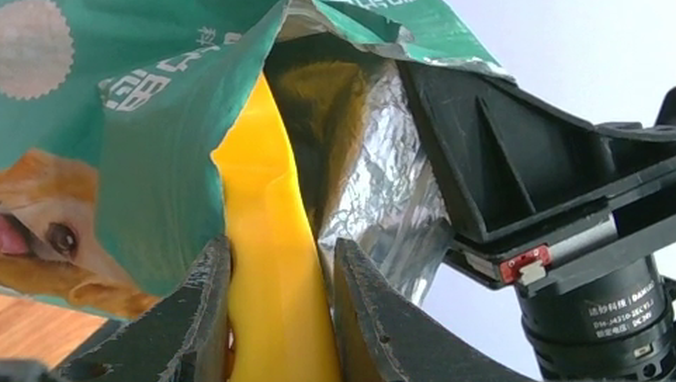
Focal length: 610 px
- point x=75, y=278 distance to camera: 0.274 metres
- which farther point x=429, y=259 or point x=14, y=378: point x=429, y=259
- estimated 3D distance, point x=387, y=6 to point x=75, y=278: 0.184 metres
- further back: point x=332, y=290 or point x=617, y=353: point x=617, y=353
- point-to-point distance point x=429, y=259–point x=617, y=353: 0.082 metres
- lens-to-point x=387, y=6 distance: 0.227 metres
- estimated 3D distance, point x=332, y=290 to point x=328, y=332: 0.011 metres
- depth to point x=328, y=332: 0.122 metres
